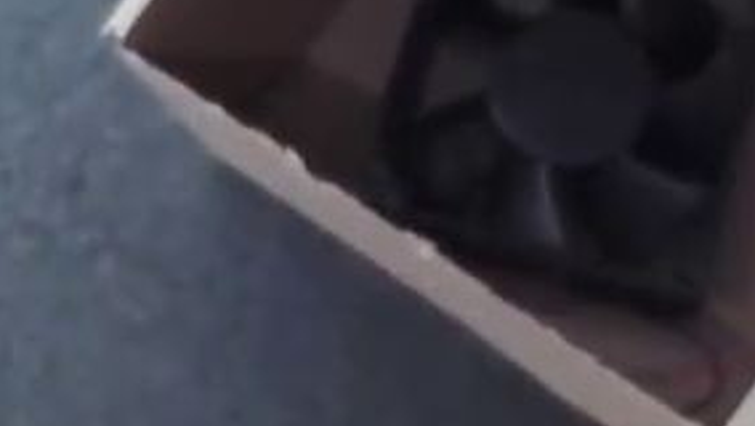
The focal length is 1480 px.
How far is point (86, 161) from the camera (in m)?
0.421
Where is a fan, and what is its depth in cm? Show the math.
Position in the image: (580, 110)
Endpoints: (402, 48), (737, 137)
Size in the image = sqrt((737 - 402)^2 + (137 - 48)^2) = 347 px
Actual size: about 9.1 cm
Depth = focal length * actual size / size in the image = 1480 * 9.1 / 347 = 38.8 cm
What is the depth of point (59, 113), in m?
0.426
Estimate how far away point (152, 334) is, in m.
0.406
